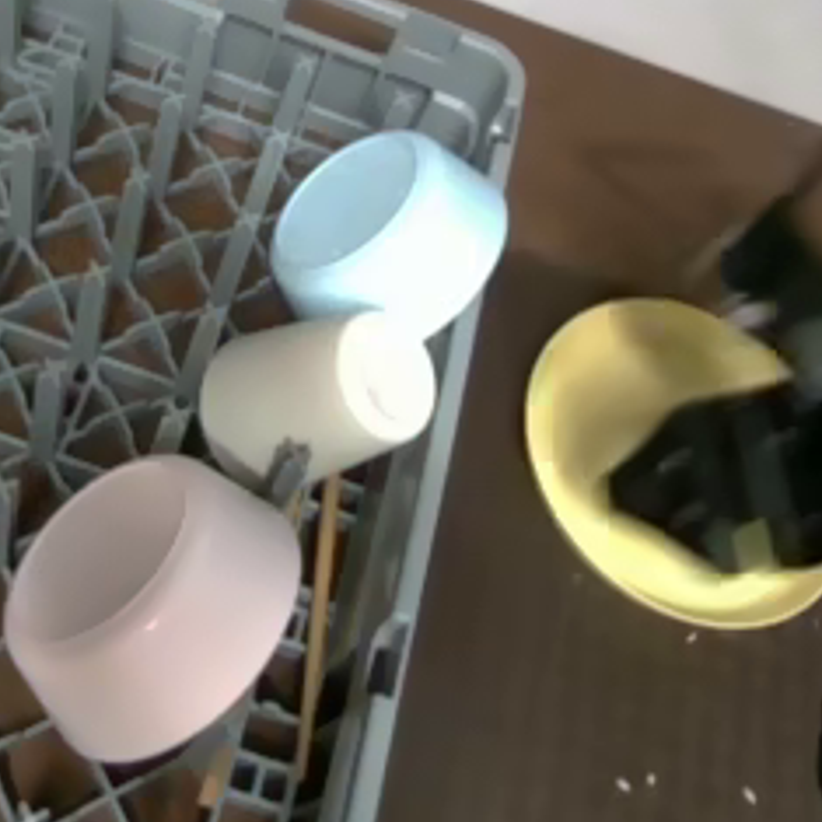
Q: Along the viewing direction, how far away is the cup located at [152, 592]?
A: Depth: 39.6 cm.
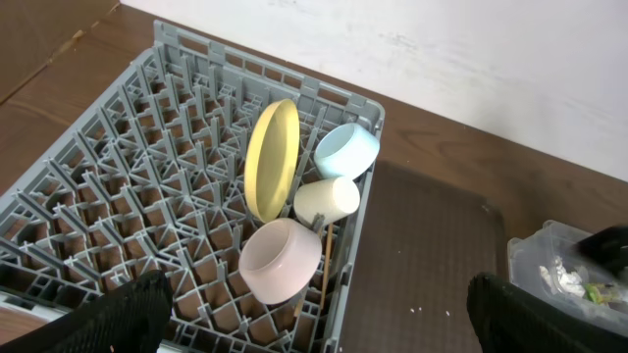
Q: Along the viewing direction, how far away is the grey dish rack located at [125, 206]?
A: Depth: 50.1 cm.
